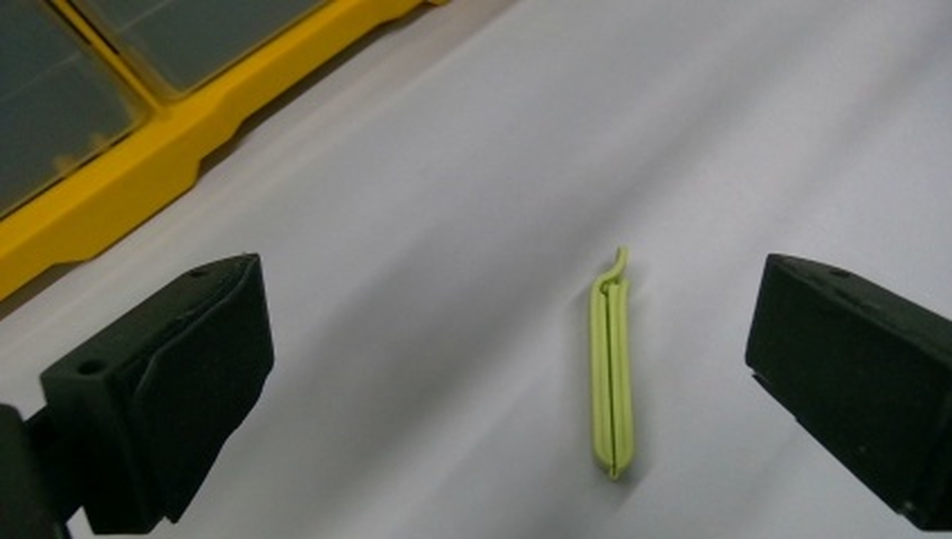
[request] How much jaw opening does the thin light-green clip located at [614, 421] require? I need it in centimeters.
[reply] It measures about 1.0 cm.
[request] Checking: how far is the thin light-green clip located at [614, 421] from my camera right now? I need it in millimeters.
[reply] Looks like 132 mm.
